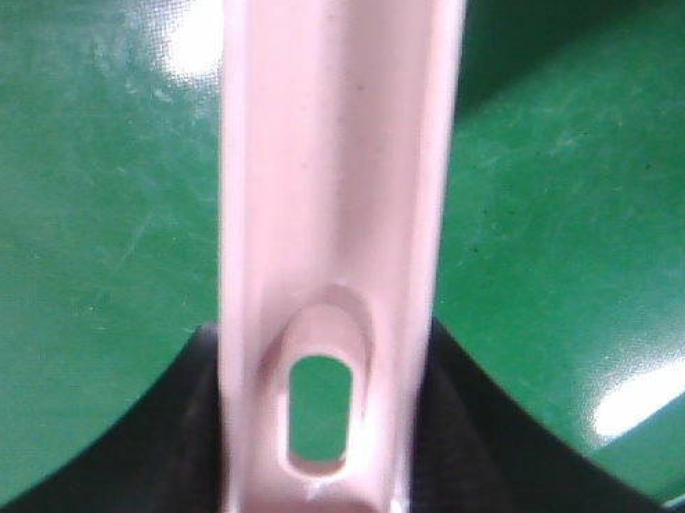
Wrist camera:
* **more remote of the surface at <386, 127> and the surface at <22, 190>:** The surface at <22, 190>
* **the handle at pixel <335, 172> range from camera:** 11.1 centimeters
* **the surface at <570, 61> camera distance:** 16.4 centimeters
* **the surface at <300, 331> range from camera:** 11.1 centimeters
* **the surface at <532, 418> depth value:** 9.1 centimeters
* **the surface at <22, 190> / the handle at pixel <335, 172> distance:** 13.1 centimeters
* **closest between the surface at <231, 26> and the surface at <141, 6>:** The surface at <231, 26>
